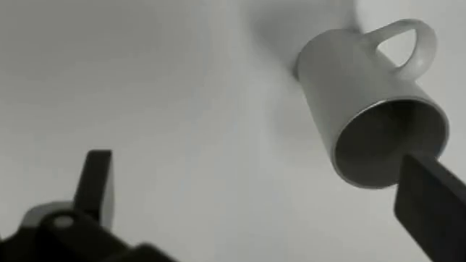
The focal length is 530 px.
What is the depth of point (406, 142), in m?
0.41
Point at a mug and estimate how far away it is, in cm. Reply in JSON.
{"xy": [379, 119], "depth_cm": 43.8}
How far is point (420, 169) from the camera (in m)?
0.15
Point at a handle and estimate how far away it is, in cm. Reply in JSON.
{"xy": [418, 63], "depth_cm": 36.6}
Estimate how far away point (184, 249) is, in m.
0.63
